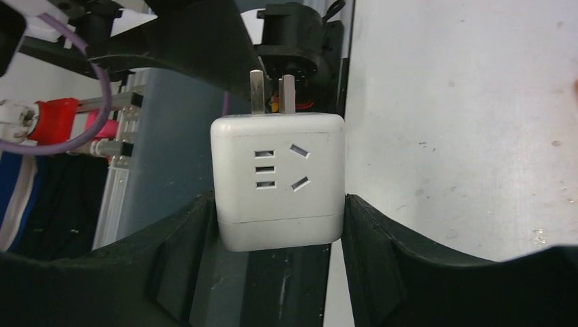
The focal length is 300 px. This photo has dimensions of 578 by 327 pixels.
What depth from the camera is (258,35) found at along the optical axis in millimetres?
350

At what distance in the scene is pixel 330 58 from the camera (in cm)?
45.7

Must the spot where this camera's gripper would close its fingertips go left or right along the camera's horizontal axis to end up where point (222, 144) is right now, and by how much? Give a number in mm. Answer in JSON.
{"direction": "left", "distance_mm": 22}

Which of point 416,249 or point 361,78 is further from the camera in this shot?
point 361,78

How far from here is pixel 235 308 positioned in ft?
1.524

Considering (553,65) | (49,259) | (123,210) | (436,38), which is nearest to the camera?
(553,65)

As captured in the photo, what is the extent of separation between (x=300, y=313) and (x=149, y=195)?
1.333 feet

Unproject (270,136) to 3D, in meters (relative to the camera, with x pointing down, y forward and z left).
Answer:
(-0.010, 0.117, 0.007)

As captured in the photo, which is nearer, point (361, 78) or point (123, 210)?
point (361, 78)

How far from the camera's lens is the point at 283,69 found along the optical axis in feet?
1.180

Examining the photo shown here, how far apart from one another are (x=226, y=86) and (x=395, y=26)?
0.352 metres

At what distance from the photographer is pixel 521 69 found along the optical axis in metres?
0.337

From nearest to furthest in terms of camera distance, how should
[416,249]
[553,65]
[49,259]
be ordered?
[416,249]
[553,65]
[49,259]

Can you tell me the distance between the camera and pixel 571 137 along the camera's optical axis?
0.305 meters

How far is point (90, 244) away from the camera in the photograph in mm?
841

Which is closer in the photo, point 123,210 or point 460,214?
point 460,214

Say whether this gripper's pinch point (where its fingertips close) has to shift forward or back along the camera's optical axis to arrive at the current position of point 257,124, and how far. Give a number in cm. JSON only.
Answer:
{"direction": "back", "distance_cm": 3.3}

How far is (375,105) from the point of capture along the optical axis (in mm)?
417

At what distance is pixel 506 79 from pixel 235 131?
0.370 meters

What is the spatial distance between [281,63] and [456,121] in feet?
0.740

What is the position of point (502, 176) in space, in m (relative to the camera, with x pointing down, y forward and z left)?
(0.015, 0.327, -0.241)

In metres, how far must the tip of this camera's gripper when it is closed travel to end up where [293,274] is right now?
0.312

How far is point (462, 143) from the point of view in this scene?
0.353 metres

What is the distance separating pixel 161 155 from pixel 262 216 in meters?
0.574

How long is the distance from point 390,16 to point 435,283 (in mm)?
464

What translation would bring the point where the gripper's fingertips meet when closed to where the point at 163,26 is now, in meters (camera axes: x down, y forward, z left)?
(-0.099, 0.026, 0.070)

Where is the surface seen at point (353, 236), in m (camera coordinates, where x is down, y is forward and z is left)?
(0.030, 0.122, -0.027)
